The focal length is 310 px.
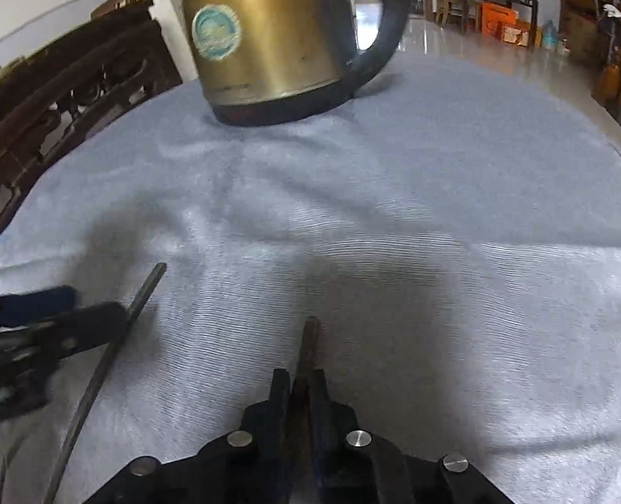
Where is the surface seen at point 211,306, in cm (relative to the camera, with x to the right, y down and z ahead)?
(-5.0, 2.7, 15.1)

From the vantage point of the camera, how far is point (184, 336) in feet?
0.47

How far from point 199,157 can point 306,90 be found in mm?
104

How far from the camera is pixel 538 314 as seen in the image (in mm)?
120

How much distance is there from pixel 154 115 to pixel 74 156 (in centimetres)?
14.2

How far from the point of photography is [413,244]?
0.508 ft

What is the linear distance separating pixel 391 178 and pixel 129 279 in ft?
0.57

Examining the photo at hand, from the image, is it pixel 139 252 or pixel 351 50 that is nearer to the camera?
pixel 139 252

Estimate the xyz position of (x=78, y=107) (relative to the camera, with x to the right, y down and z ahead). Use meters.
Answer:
(-0.417, -0.290, 0.416)

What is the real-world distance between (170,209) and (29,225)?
24.1 centimetres

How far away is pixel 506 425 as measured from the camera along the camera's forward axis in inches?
3.72

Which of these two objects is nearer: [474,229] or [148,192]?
[474,229]

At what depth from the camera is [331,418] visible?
0.09 meters

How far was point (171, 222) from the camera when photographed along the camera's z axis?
0.20 metres

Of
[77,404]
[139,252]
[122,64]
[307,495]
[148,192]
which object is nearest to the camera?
[307,495]

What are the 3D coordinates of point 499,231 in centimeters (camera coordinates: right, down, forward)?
(10.5, -1.5, 15.2)

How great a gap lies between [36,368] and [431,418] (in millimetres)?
163

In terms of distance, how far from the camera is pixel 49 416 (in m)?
0.12

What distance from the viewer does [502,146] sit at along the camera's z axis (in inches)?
7.87

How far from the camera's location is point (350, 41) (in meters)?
0.23

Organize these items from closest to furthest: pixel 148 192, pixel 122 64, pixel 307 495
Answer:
pixel 307 495
pixel 148 192
pixel 122 64

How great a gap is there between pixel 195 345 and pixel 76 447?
0.10m
